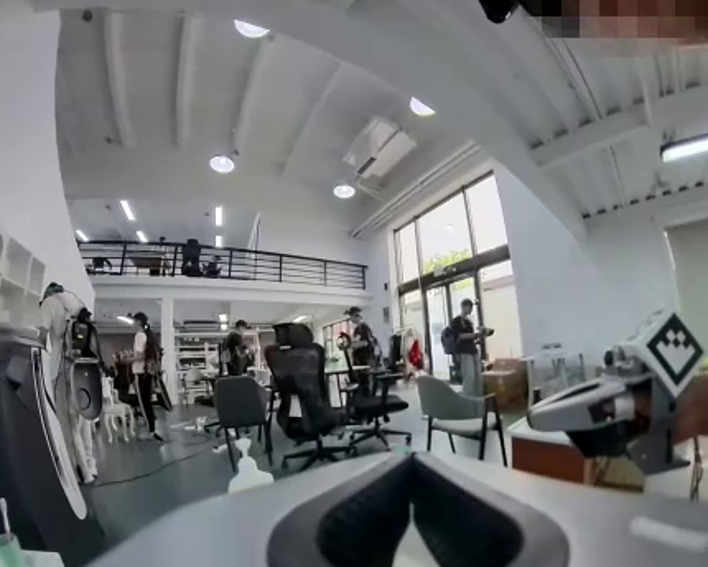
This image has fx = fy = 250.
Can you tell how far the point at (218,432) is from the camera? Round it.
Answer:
The z-distance from the camera to the point at (218,432) is 265 cm.
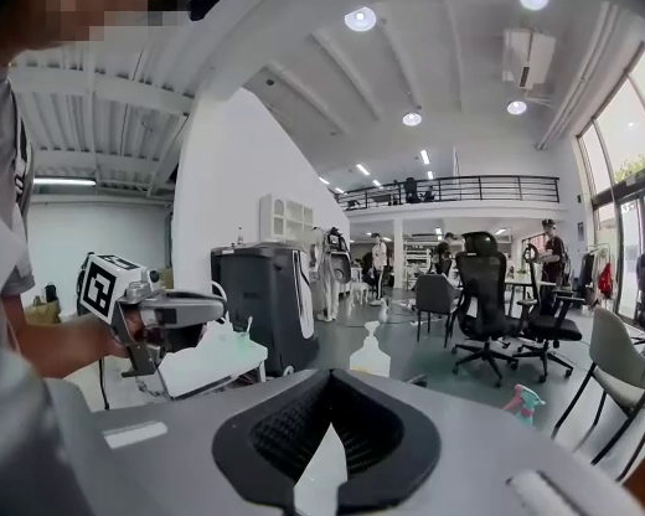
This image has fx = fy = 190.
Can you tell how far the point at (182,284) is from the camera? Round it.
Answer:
The z-distance from the camera to the point at (182,284) is 116 cm.
